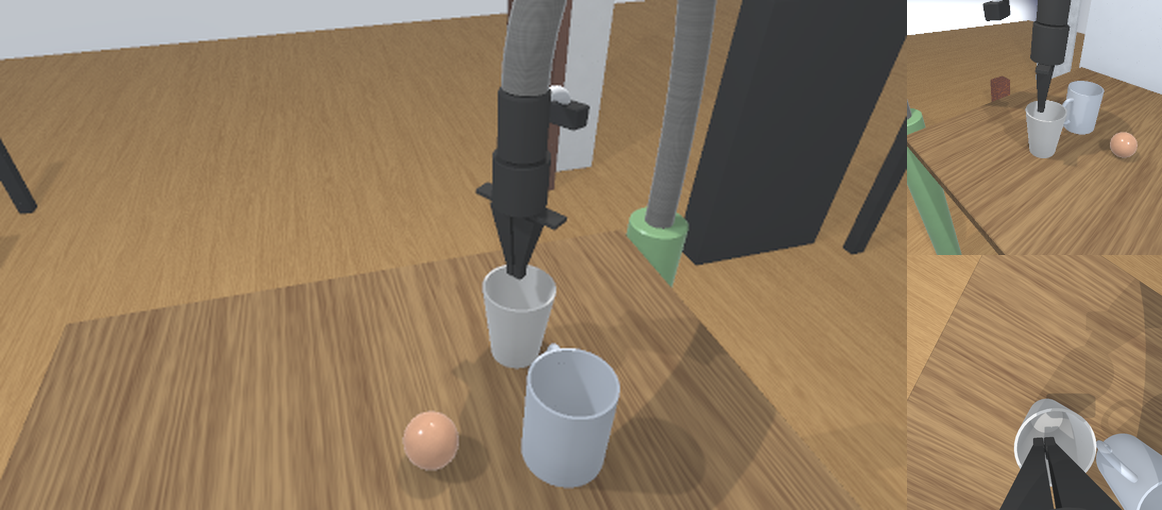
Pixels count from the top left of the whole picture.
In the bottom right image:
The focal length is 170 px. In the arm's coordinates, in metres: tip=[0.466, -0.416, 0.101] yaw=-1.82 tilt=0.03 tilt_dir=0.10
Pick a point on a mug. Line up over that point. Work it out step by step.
Mug: at (1138, 464)
Spot straight below the gripper: (1038, 411)
Gap right in the picture ≈ 0.117 m
Gap up in the picture ≈ -0.050 m
Picture right, in the arm's axes = (cos(yaw), sin(yaw)) = (cos(-1.82), sin(-1.82)) = (-0.247, -0.969)
Picture up, in the arm's axes = (-sin(yaw), cos(yaw)) = (0.969, -0.247)
Move = gap right × picture right + gap up × picture up = 0.117 × (-0.247, -0.969) + (-0.050) × (0.969, -0.247) = (-0.077, -0.101) m
Goal = tip + move = (0.466, -0.416) + (-0.077, -0.101) = (0.389, -0.517) m
Length of the move = √((-0.077)² + (-0.101)²) = 0.127 m
Lined up before moving (within 0.02 m)? 0.127 ≥ 0.02, so no
